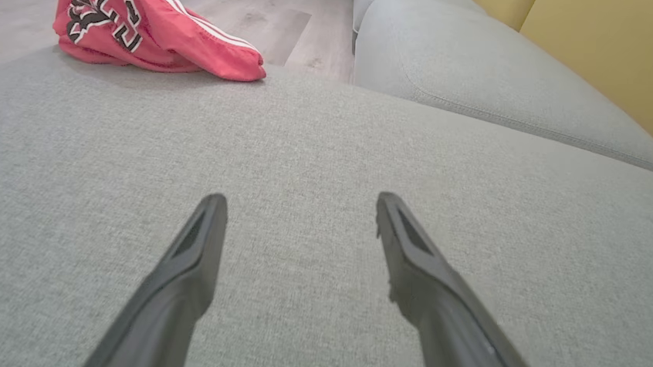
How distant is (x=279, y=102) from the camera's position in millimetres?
356

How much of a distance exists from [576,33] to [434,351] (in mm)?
1451

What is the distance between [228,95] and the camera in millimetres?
346

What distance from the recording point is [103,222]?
20.0 centimetres

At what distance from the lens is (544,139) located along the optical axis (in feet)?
1.578

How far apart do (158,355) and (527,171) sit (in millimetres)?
379

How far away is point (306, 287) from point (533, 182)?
0.254 m

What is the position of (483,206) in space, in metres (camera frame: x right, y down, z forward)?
(0.121, 0.017, 0.301)

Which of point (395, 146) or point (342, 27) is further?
point (342, 27)

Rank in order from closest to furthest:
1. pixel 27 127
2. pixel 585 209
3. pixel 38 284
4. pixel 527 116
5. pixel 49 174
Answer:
pixel 38 284
pixel 49 174
pixel 27 127
pixel 585 209
pixel 527 116

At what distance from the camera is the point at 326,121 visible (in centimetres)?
35.0

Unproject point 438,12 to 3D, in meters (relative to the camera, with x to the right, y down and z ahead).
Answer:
(0.343, -0.524, 1.156)

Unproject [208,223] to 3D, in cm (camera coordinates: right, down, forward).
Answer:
(-2.9, 1.0, 9.1)

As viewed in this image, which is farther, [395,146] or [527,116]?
[527,116]

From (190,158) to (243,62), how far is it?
0.515ft

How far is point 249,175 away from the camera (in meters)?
0.258

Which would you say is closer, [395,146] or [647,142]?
[395,146]

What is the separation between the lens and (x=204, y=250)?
0.084 m

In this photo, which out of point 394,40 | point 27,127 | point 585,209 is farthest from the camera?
point 394,40

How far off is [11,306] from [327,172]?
20.1 cm

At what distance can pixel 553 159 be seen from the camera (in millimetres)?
417

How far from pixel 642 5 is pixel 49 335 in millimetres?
1334

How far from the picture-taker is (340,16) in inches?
97.92
